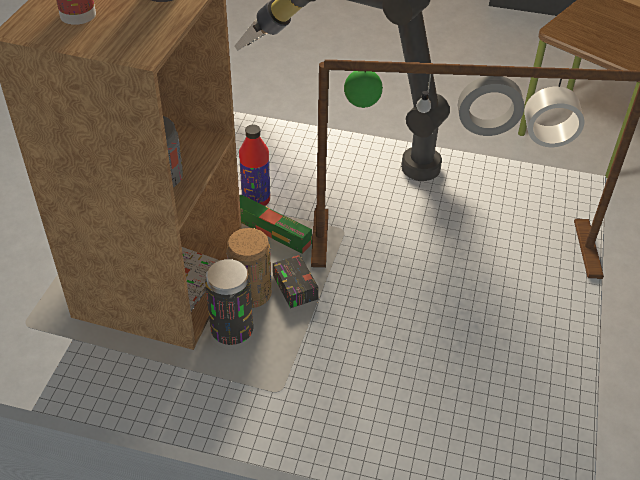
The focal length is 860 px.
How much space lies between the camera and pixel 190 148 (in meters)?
1.46

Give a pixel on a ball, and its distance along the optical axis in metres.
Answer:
[363, 88], 1.439 metres

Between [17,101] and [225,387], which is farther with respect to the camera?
[225,387]

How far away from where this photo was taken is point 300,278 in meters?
1.62

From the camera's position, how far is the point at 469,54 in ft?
12.36

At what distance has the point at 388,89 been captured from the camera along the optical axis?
3574 millimetres

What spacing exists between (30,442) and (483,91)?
0.91 metres

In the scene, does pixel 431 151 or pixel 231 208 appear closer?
pixel 231 208

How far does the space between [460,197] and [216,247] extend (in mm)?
535

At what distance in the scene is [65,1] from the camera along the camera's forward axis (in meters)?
1.16

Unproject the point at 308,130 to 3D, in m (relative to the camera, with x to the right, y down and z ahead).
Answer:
(-0.027, -0.255, 1.988)

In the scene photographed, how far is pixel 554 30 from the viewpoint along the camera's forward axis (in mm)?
3062

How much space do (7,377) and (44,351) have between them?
0.13 meters

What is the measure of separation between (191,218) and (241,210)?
0.380 ft

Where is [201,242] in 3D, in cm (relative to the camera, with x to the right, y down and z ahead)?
(-23.7, 0.5, 171.3)

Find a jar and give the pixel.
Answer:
(254, 260)

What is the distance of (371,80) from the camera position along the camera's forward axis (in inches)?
56.77

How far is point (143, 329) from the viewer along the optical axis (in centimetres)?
154.2

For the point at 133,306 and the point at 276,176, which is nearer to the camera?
the point at 133,306
